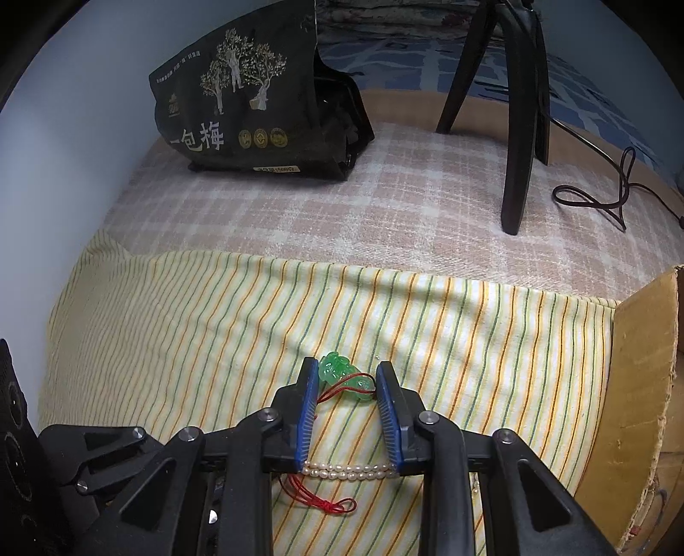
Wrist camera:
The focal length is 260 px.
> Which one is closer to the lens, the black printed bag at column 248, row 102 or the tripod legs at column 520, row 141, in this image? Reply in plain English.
Out of the black printed bag at column 248, row 102 and the tripod legs at column 520, row 141, closest to the camera is the tripod legs.
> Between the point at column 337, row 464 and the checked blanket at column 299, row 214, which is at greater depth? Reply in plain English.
From the camera's viewpoint, the farther of the point at column 337, row 464 and the checked blanket at column 299, row 214 is the checked blanket at column 299, row 214.
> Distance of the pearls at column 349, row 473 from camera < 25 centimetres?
Yep.
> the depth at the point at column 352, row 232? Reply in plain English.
The distance from the camera to the point at column 352, row 232 is 16.1 centimetres.
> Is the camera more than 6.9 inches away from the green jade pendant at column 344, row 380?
Nope.
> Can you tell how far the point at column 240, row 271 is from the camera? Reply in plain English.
Measured from the camera, the point at column 240, row 271 is 16.4 centimetres away.
